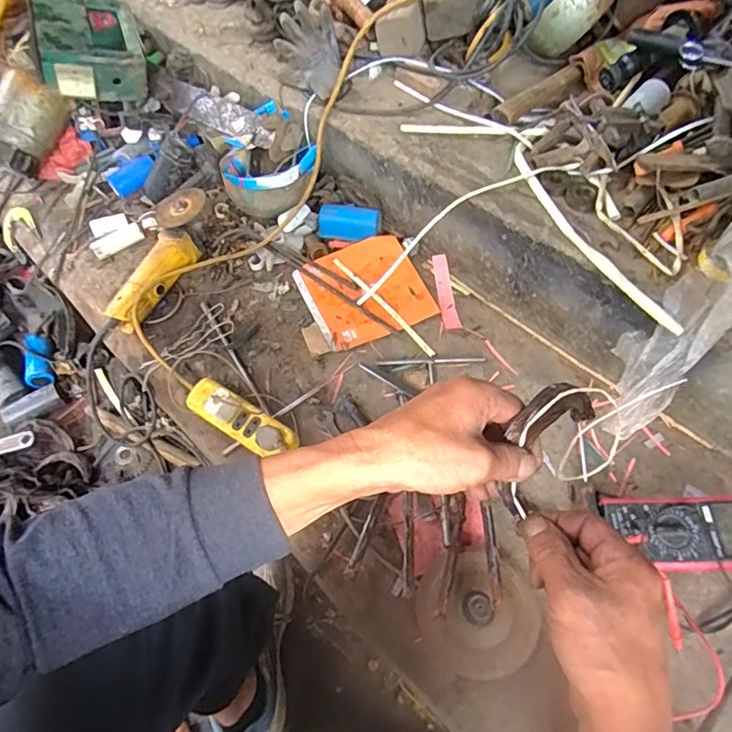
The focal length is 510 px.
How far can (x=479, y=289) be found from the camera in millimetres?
923

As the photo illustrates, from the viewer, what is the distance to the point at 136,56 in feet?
3.379

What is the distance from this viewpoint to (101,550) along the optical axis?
0.301 meters

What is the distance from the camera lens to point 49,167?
1.168 metres

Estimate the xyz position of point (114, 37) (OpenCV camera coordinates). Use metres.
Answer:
(-0.567, -0.742, 1.149)

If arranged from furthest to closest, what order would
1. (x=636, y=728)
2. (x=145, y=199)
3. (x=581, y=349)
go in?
(x=145, y=199), (x=581, y=349), (x=636, y=728)

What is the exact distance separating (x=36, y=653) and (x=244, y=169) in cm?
94.9

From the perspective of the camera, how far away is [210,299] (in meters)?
0.956

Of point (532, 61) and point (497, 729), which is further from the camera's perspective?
point (532, 61)

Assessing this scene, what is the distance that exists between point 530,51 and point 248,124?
56.4cm

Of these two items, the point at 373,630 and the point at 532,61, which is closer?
the point at 373,630

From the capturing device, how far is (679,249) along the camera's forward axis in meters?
0.704

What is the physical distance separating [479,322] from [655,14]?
1.963 feet

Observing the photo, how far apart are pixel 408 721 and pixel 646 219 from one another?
803mm

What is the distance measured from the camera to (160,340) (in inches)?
36.91

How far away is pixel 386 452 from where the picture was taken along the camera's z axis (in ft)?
1.030

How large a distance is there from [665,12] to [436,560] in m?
0.965

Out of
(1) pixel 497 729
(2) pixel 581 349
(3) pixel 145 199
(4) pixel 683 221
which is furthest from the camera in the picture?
(3) pixel 145 199

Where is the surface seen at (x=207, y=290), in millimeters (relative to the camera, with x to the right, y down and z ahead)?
(-302, -143, 971)

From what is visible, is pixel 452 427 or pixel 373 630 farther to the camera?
pixel 373 630

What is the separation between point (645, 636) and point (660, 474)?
52.6 cm

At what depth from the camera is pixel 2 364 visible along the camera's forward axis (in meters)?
1.063

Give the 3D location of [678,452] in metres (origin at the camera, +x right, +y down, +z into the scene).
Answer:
(0.462, 0.129, 0.754)
